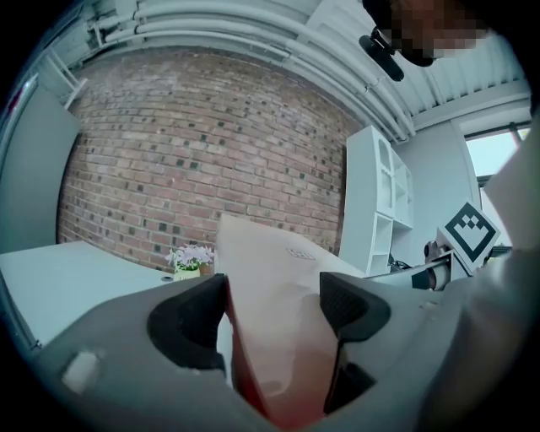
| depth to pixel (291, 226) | 78 cm |
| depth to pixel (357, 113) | 113 cm |
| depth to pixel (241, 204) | 68 cm |
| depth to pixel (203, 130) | 60 cm |
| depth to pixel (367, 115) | 110 cm |
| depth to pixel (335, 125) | 96 cm |
